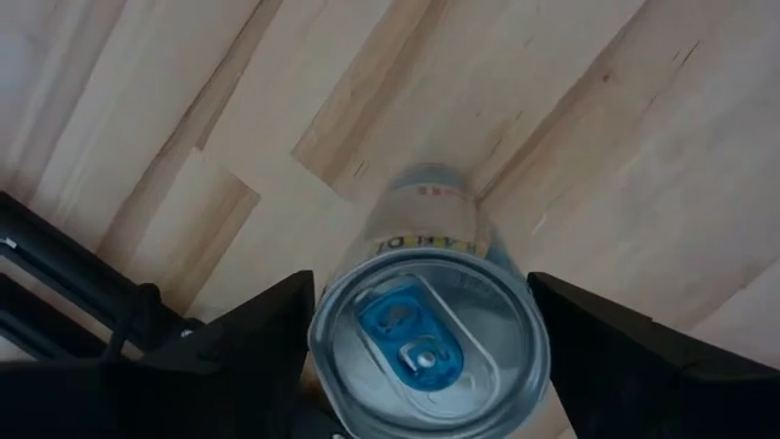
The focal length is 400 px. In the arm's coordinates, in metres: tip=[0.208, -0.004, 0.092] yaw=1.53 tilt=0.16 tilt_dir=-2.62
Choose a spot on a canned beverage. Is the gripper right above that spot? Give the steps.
Canned beverage: at (429, 345)
Going straight down, the gripper lands at: (428, 292)
Gap right in the image ≈ 0.000 m
Gap up in the image ≈ -0.003 m
Image right, in the arm's axes = (cos(yaw), sin(yaw)) = (cos(1.53), sin(1.53)) = (0.041, 0.999)
Image up, in the arm's axes = (-sin(yaw), cos(yaw)) = (-0.999, 0.041)
Move = gap right × image right + gap up × image up = 0.000 × (0.041, 0.999) + (-0.003) × (-0.999, 0.041) = (0.003, 0.000) m
Target = tip + move = (0.208, -0.004) + (0.003, 0.000) = (0.211, -0.004) m
Length of the move = √(0.003² + 0.000²) = 0.003 m
Lined up (within 0.02 m)? 0.003 < 0.02, so yes
